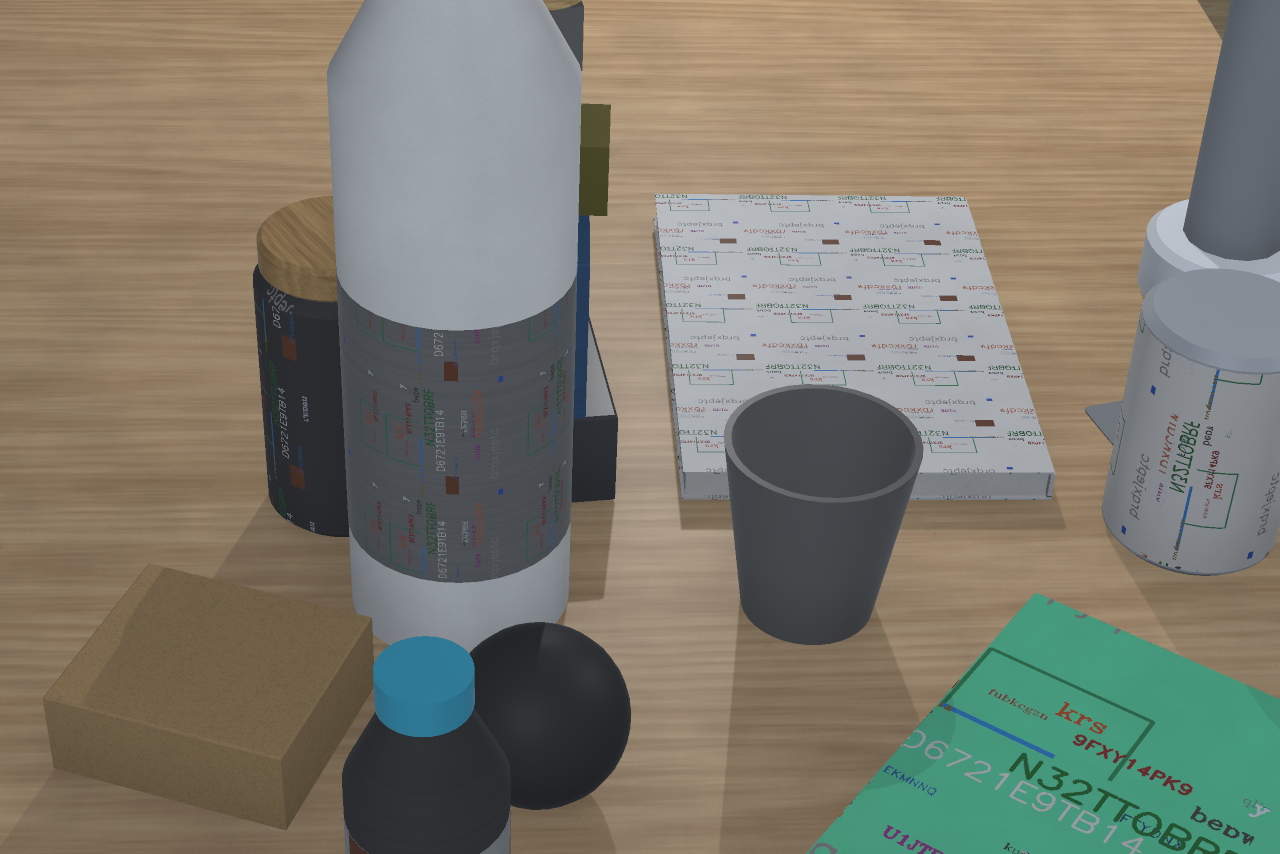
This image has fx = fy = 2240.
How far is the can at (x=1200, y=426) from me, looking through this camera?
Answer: Depth: 889 mm.
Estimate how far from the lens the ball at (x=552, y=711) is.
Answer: The ball at (x=552, y=711) sits about 771 mm away.
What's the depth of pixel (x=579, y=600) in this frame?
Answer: Approximately 907 mm.
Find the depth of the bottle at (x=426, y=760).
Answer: Looks like 661 mm.
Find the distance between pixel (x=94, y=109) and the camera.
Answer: Roughly 1226 mm from the viewpoint.
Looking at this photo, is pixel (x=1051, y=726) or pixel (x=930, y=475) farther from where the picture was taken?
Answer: I think pixel (x=930, y=475).
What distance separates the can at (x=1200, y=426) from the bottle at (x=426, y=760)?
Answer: ~379 mm
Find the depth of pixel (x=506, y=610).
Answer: Depth: 866 mm.
